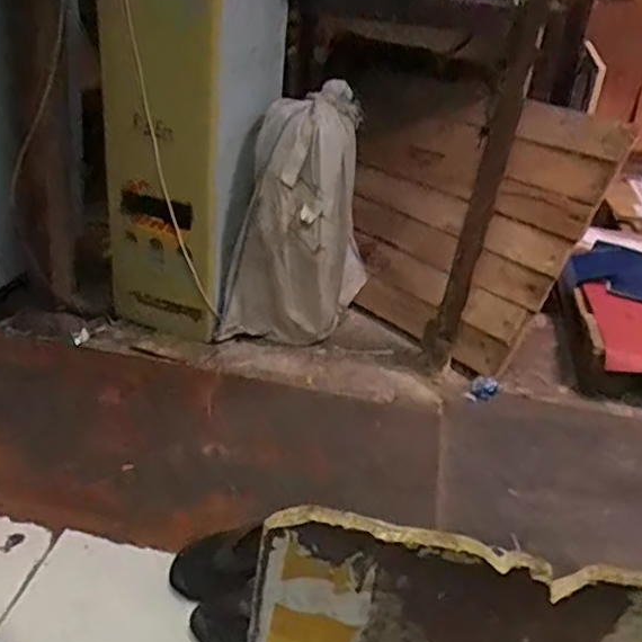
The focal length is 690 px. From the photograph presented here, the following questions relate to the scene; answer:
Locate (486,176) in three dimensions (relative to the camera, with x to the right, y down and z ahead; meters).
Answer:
(0.335, -0.294, 1.404)

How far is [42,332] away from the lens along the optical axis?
1720 mm

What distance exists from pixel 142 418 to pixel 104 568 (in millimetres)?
347

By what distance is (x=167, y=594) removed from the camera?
1049 millimetres

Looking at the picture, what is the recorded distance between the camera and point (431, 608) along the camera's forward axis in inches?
24.98

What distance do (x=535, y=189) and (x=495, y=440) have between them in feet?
1.950

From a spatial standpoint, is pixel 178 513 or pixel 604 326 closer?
pixel 178 513

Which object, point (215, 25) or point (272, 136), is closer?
point (215, 25)

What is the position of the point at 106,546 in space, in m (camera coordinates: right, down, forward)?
(-0.347, 0.365, 1.120)

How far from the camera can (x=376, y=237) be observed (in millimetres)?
1874

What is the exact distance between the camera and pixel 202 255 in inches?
63.06

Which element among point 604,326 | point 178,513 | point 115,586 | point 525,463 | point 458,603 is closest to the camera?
point 458,603

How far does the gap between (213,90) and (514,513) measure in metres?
1.019

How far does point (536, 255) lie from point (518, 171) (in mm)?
200

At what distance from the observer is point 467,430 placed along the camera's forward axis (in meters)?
1.479

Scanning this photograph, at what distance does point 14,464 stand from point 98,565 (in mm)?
386

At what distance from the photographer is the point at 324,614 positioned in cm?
66.7

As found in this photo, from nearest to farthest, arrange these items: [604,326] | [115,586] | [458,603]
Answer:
[458,603], [115,586], [604,326]

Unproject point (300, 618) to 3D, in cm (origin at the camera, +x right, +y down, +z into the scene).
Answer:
(-2.0, 29.2, 68.1)

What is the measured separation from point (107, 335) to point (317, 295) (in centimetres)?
51.7

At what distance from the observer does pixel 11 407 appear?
1483 millimetres

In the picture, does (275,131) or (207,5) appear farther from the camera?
(275,131)

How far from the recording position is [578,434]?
1520 millimetres
